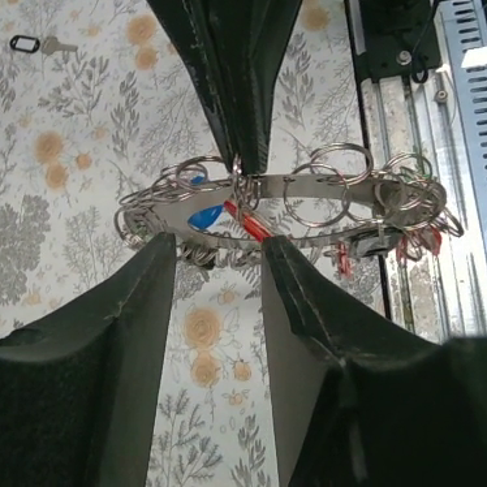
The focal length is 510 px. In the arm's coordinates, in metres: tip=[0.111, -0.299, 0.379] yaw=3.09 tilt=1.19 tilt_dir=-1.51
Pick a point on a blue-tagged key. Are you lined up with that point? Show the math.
Blue-tagged key: pixel (205, 219)
Where the gripper would land if lowered vertically: (315, 309)
Offset right in the image ~ -0.014 m
Offset up in the image ~ 0.017 m
Image right, in the arm's axes = (cos(yaw), sin(yaw)) = (cos(3.09), sin(3.09)) = (-0.999, 0.052)
Image up, in the arm's axes = (-sin(yaw), cos(yaw)) = (-0.052, -0.999)
Move = offset right * image right + offset up * image up = -0.014 * (-0.999, 0.052) + 0.017 * (-0.052, -0.999) = (0.013, -0.018) m
Target = tip + move = (0.111, -0.299) + (0.013, -0.018) = (0.124, -0.317) m
Length of the move = sqrt(0.013**2 + (-0.018)**2) = 0.022 m
Lined up (within 0.02 m)? 0.022 >= 0.02, so no
